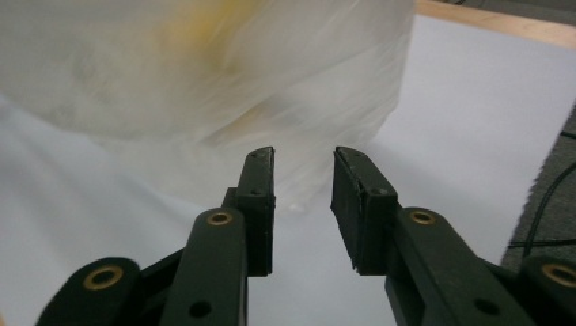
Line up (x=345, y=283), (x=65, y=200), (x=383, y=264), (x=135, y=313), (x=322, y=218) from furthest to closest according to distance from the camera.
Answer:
(x=65, y=200), (x=322, y=218), (x=345, y=283), (x=383, y=264), (x=135, y=313)

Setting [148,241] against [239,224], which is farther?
[148,241]

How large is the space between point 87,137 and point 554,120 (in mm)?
470

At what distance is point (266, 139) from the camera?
28.3 centimetres

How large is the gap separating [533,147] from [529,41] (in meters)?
0.138

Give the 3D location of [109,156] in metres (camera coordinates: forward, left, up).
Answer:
(0.323, 0.196, 0.006)

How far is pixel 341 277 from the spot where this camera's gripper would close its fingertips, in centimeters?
12.7

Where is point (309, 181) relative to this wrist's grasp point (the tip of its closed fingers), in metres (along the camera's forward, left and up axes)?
(0.146, -0.010, -0.010)

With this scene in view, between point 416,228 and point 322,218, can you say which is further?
point 322,218

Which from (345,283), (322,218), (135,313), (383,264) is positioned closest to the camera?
(135,313)

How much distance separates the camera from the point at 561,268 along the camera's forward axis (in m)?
0.061

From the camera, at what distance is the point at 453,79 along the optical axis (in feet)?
0.954

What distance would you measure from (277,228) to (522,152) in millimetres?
205

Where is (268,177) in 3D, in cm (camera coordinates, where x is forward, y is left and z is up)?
(8.6, 0.6, -0.4)

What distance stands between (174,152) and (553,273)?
0.291m

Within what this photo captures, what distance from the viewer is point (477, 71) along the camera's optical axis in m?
0.290

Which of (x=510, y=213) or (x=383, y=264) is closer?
(x=383, y=264)

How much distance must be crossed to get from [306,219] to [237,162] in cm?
8.8

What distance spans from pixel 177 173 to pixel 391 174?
0.651 ft

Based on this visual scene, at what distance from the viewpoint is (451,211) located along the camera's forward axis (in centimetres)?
22.0

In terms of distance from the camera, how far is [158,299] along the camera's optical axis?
0.207 ft

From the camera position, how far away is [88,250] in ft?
0.863

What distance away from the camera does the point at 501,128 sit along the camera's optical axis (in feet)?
0.820

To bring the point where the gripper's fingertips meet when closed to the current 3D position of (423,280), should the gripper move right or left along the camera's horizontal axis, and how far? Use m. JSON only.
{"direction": "right", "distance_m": 0.018}

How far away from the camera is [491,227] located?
208 millimetres

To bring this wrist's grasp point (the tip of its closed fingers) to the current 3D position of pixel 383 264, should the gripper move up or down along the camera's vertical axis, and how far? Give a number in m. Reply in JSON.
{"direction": "down", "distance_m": 0.022}

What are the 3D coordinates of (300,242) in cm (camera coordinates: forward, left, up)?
(23.0, -1.0, -6.2)
